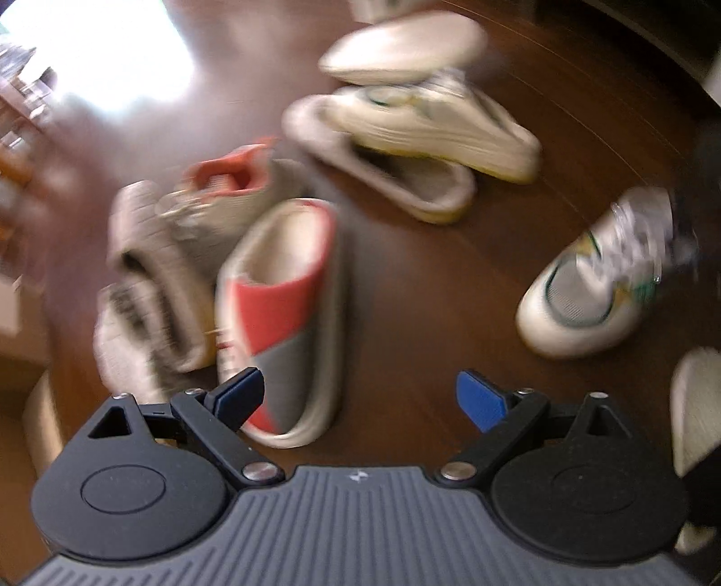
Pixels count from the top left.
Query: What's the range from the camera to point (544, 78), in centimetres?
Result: ~40.2 cm
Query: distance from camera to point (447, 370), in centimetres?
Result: ~31.8 cm
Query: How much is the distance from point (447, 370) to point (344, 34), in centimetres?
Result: ~62.2 cm
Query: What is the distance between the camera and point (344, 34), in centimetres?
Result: ~50.6 cm
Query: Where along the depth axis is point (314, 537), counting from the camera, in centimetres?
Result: ~4.2 cm
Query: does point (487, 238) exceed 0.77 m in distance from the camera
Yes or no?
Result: No
